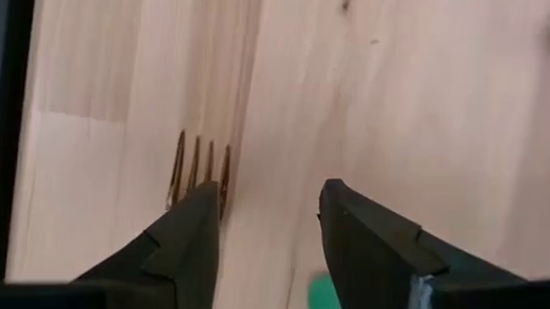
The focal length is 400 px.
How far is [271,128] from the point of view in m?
0.14

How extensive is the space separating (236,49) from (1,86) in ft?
0.32

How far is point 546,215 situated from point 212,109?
4.66 inches

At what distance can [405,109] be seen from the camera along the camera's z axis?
141 mm

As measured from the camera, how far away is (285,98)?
14.4 centimetres

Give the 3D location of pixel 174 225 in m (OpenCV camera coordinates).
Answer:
(-0.019, 0.013, 0.075)

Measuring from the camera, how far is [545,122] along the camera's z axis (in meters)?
0.14

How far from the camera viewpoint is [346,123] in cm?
14.3

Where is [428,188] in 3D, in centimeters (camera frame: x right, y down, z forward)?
(5.2, 1.1, 14.3)

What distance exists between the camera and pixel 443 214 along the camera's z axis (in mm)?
143

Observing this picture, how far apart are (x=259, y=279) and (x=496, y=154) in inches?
3.65

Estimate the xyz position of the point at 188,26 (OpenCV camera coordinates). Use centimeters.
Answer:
(-3.3, -4.8, 14.4)

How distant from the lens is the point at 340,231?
91mm

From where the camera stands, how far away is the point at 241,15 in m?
0.14

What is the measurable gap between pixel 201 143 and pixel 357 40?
0.07 metres

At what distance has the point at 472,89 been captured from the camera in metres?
0.14

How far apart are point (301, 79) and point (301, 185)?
3.8 centimetres

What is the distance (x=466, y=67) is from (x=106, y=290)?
0.450ft
